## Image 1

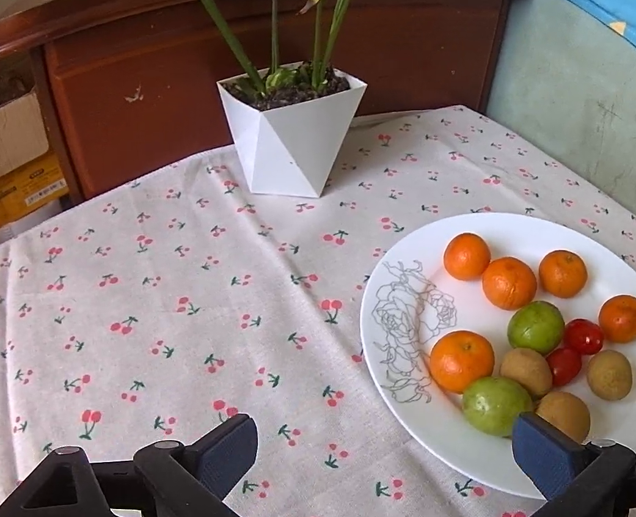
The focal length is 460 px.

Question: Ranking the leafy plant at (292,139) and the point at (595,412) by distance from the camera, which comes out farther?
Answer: the leafy plant at (292,139)

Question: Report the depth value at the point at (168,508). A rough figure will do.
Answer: approximately 7 centimeters

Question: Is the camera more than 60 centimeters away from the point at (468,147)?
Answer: no

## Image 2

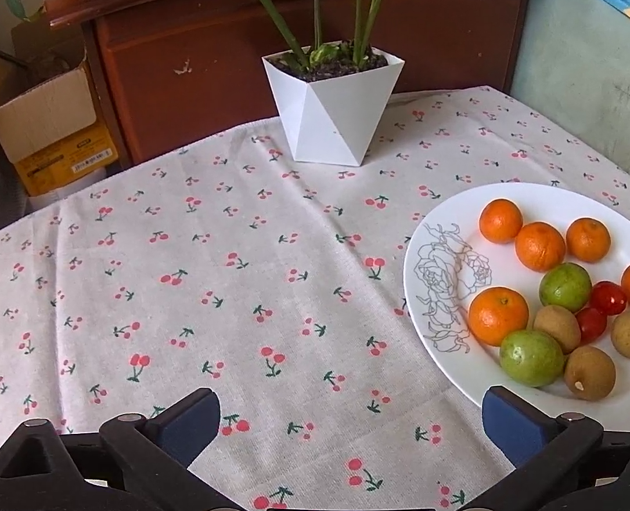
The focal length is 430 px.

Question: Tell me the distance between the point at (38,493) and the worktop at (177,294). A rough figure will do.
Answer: approximately 21 centimeters

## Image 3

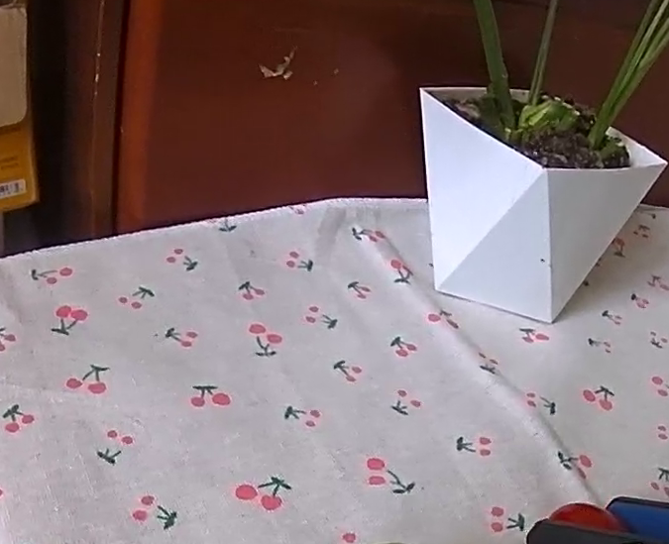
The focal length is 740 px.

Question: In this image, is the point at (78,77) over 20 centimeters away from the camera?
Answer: yes

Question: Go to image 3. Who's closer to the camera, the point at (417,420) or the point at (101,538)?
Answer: the point at (101,538)

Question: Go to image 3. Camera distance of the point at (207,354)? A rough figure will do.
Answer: approximately 27 centimeters

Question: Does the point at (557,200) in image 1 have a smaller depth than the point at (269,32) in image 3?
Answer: no

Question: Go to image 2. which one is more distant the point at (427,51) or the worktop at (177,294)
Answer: the point at (427,51)

